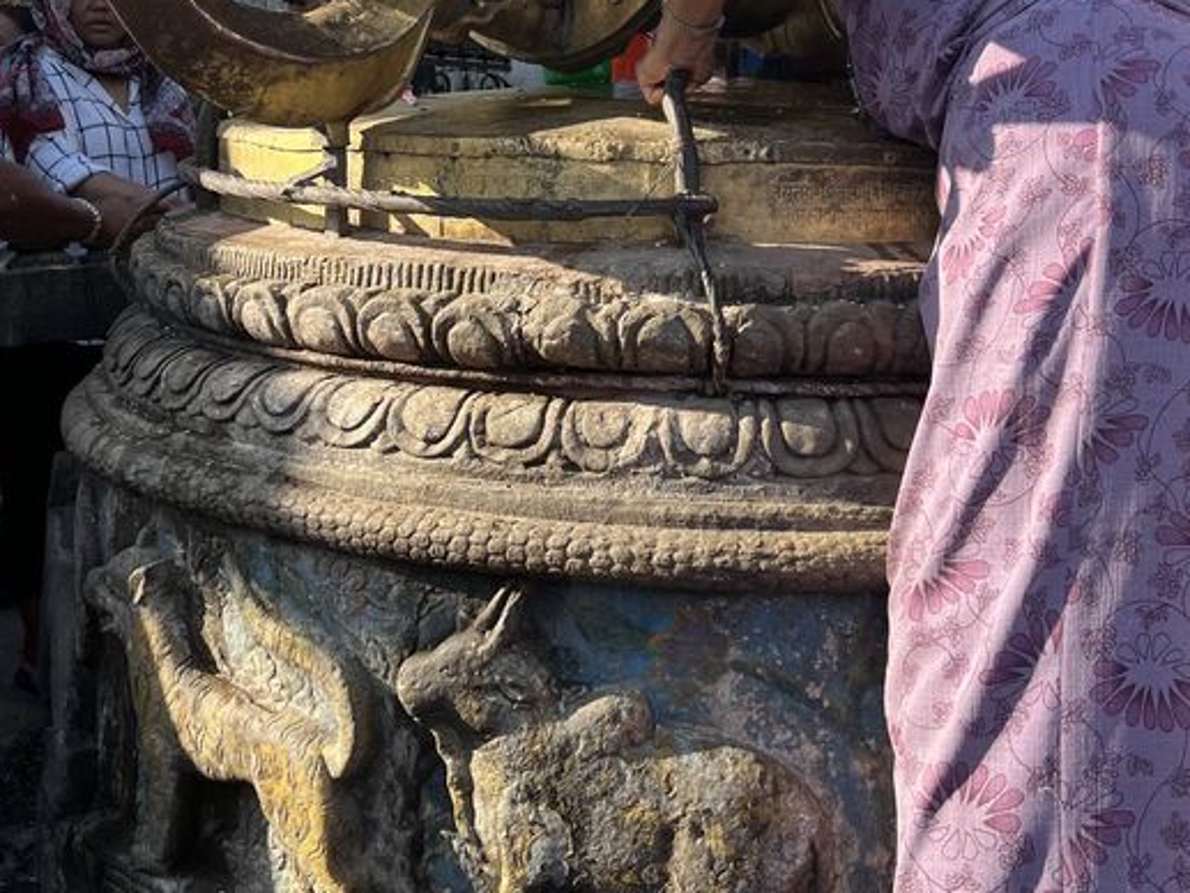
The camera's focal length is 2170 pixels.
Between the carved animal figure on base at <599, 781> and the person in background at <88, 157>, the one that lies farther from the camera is the person in background.
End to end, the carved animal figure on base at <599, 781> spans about 0.54 meters.
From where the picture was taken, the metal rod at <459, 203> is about 2.69 meters away.
